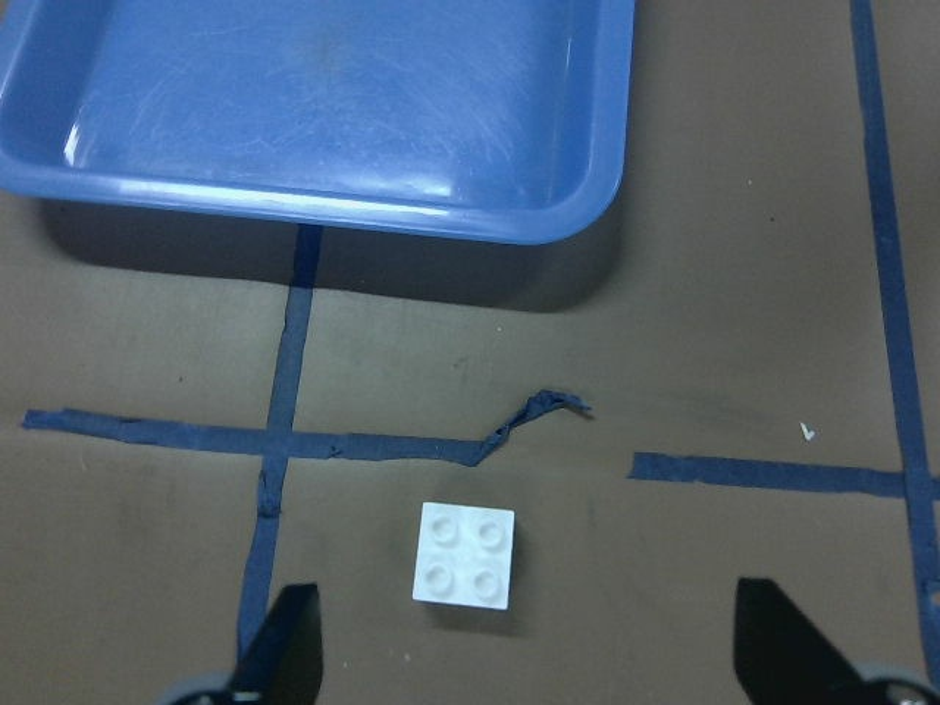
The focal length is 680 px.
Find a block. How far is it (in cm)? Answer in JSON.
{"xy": [464, 542], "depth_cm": 23.0}
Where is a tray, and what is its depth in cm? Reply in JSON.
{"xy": [451, 118], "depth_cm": 30.2}
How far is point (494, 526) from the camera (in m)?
0.231
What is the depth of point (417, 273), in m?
0.281
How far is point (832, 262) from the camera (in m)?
0.279
